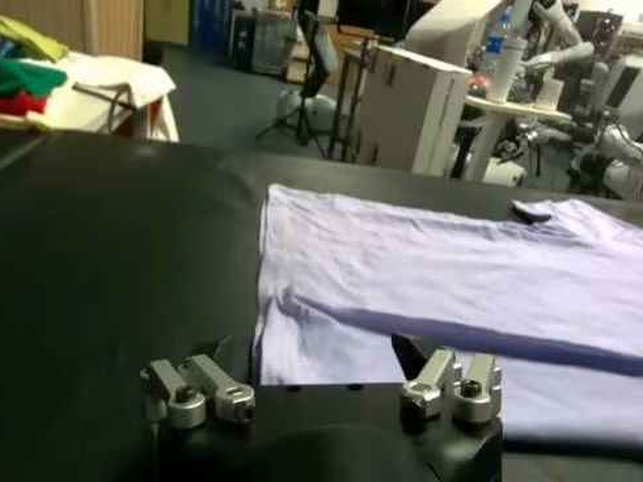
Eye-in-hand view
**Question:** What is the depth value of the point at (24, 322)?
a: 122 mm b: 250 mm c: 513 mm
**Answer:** b: 250 mm

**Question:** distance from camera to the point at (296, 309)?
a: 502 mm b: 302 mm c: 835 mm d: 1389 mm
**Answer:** b: 302 mm

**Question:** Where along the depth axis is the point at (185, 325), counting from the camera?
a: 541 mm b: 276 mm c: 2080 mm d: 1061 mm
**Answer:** b: 276 mm

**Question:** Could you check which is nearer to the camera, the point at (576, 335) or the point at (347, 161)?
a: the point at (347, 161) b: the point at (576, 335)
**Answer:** b: the point at (576, 335)

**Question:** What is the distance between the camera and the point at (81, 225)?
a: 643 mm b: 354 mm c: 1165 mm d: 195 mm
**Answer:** b: 354 mm

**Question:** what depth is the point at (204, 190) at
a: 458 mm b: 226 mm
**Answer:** a: 458 mm

